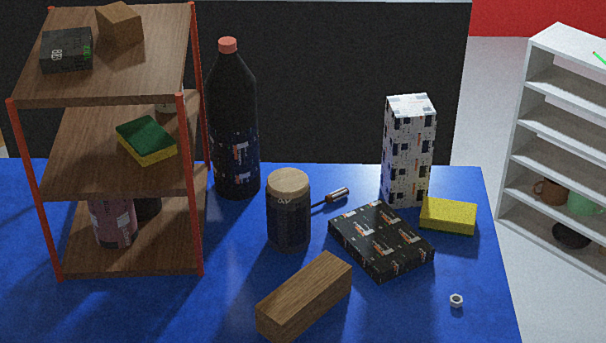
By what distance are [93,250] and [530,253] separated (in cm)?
161.8

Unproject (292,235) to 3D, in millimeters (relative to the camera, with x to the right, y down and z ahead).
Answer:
(-18, 106, 1280)

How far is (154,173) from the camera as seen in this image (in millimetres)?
1194

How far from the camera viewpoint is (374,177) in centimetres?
147.9

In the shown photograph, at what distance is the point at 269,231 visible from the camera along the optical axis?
129.6 centimetres

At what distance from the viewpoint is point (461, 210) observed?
1.356 meters

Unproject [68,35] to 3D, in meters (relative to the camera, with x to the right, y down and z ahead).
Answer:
(-0.352, -0.204, 1.142)

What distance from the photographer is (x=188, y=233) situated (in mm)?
1334

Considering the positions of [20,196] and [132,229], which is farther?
[20,196]

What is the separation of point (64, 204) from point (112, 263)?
0.212 m

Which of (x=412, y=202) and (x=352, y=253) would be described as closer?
(x=352, y=253)

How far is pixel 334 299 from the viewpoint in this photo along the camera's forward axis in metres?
1.215

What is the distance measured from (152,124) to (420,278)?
1.669 feet

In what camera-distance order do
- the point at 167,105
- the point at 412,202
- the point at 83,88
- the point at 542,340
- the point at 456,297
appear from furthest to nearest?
the point at 542,340 → the point at 412,202 → the point at 167,105 → the point at 456,297 → the point at 83,88

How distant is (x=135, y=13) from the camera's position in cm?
116.0

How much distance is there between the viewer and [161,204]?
4.548 ft

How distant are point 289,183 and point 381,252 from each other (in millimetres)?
193
